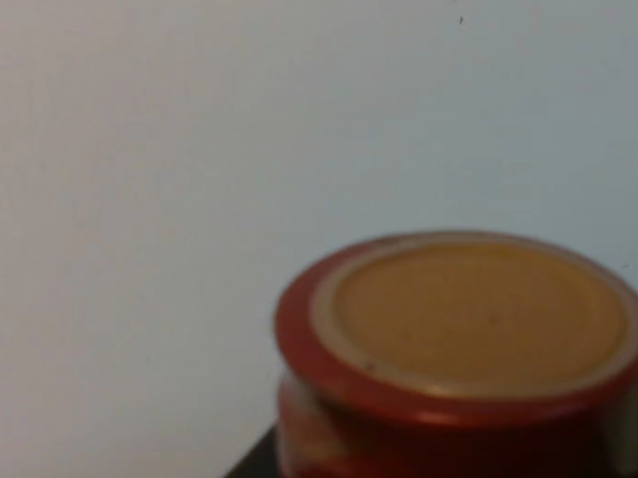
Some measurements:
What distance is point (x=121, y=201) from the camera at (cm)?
21.4 centimetres

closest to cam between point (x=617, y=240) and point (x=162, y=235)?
point (x=162, y=235)

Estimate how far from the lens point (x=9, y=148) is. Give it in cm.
19.5 centimetres

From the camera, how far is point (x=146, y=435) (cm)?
24.6 centimetres

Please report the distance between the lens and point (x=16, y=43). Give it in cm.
18.7 centimetres

